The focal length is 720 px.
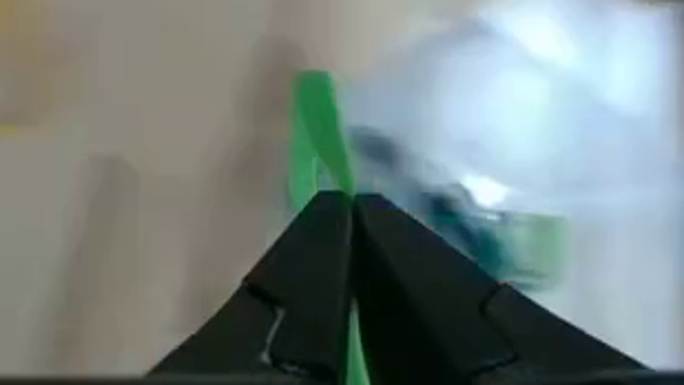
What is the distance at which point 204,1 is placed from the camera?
246 mm

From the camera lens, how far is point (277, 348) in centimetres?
6.3

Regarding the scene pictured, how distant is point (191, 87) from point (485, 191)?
0.155m

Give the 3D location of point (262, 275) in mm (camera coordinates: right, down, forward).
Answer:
(-9, 9, 77)

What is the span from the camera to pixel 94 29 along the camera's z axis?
0.712 ft

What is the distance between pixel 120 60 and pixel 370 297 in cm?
15.6

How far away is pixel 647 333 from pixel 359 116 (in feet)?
0.747

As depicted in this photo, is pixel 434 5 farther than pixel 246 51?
Yes

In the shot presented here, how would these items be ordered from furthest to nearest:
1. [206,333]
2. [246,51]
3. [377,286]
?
[246,51] → [377,286] → [206,333]

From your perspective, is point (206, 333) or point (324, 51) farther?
point (324, 51)

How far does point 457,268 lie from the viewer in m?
0.082

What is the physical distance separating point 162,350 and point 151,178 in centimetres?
5.3

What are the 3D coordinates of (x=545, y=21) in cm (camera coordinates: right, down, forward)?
(10.9, -9.2, 38.6)

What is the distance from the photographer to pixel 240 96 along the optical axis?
251mm

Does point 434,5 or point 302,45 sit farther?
point 434,5

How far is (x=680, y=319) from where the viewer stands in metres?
0.439

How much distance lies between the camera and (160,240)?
22.6cm

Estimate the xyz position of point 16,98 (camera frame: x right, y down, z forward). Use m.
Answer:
(-0.094, -0.027, 0.200)

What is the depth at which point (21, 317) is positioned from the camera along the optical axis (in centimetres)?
19.6

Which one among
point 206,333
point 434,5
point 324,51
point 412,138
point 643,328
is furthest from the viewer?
point 643,328

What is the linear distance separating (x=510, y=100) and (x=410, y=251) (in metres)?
0.284

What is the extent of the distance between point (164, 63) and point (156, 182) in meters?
0.040

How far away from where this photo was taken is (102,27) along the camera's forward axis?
0.219m
